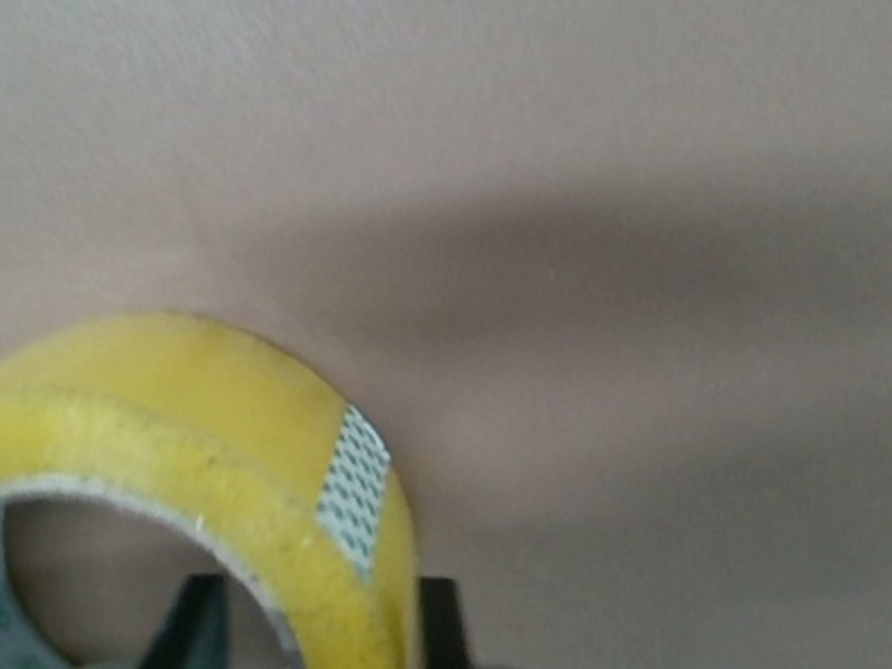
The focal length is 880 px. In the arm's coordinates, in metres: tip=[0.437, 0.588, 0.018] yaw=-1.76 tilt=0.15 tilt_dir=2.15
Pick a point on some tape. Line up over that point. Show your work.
Tape: pixel (183, 422)
Where the gripper would land: (324, 629)
Gap right in the image ≈ -0.016 m
Gap up in the image ≈ 0.049 m
Image right, in the arm's axes = (cos(yaw), sin(yaw)) = (cos(-1.76), sin(-1.76)) = (-0.188, -0.982)
Image up, in the arm's axes = (-sin(yaw), cos(yaw)) = (0.982, -0.188)
Move = gap right × image right + gap up × image up = -0.016 × (-0.188, -0.982) + 0.049 × (0.982, -0.188) = (0.051, 0.007) m
Target = tip + move = (0.437, 0.588) + (0.051, 0.007) = (0.488, 0.595) m
Distance to move = √(0.051² + 0.007²) = 0.051 m
Lined up before the move (within 0.02 m)? 0.051 ≥ 0.02, so no
